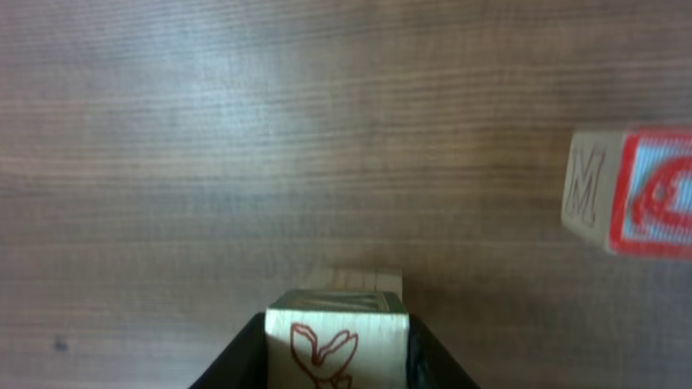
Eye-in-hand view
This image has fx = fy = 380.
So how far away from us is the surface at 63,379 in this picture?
I'd estimate 173 mm.
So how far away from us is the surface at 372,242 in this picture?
I'd estimate 134 mm.
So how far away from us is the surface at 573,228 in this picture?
I'd estimate 113 mm.
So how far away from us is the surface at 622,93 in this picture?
I'd estimate 112 mm.
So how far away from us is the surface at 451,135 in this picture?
I'd estimate 123 mm.
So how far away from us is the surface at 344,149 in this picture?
I'd estimate 131 mm.
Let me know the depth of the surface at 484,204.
About 125 mm from the camera.
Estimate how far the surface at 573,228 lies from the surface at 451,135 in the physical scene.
The distance is about 46 mm.
